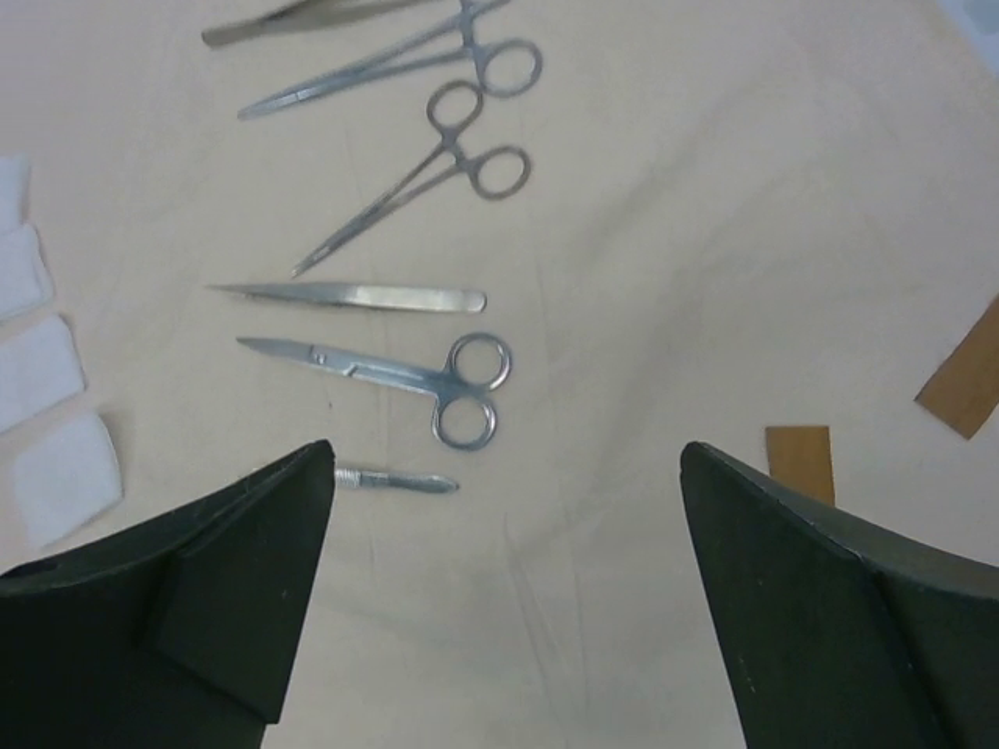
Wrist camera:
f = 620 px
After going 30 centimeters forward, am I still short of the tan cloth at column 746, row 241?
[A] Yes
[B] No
B
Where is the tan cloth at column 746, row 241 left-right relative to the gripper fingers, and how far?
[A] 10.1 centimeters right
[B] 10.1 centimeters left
A
